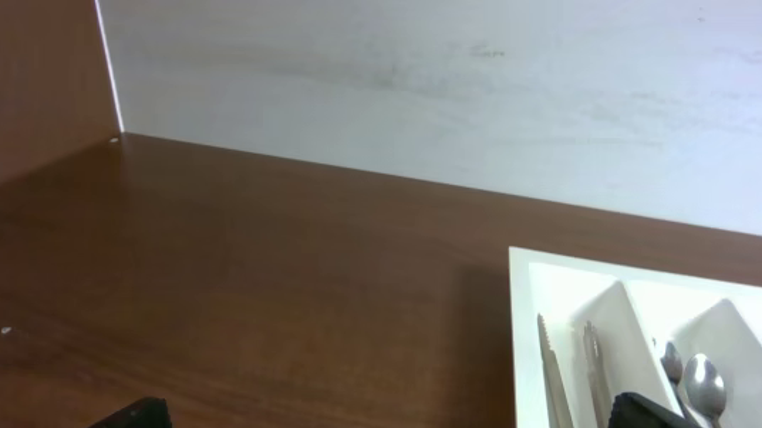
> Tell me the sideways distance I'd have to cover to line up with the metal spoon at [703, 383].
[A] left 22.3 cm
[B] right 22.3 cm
[B]
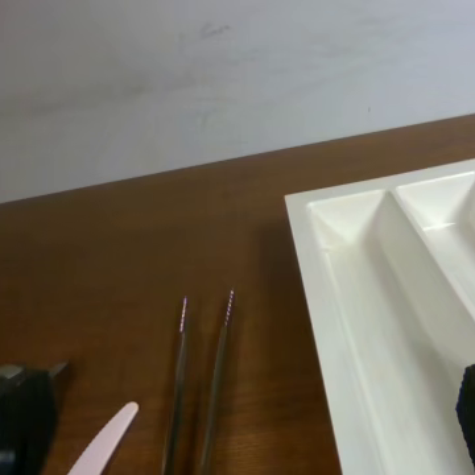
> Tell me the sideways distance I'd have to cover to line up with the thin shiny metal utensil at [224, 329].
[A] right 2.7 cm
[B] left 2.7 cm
[B]
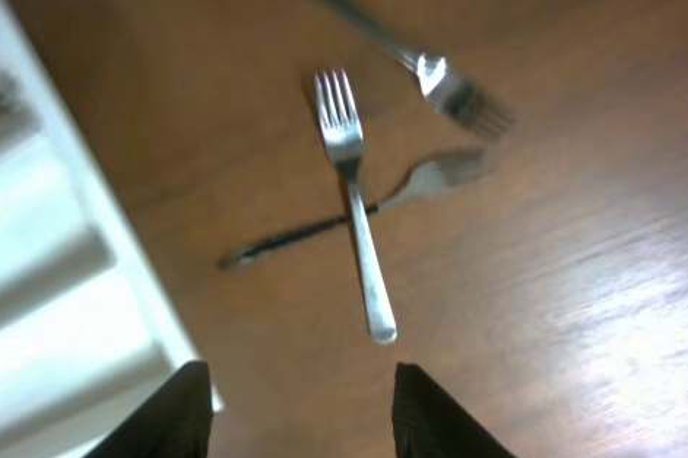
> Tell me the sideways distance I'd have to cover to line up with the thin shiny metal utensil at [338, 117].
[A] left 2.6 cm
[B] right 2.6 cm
[B]
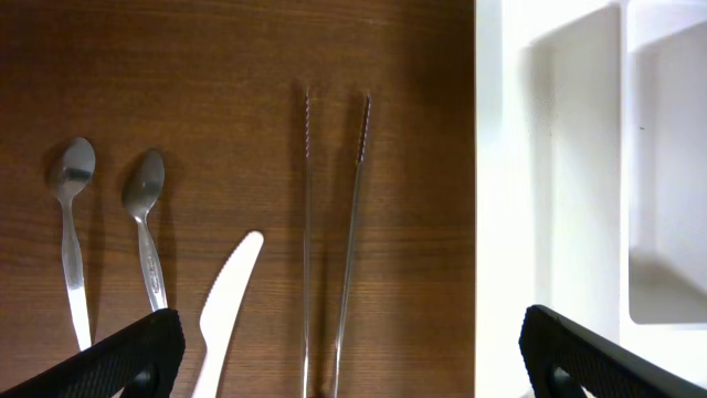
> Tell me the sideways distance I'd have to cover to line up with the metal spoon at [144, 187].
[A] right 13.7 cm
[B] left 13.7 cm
[B]
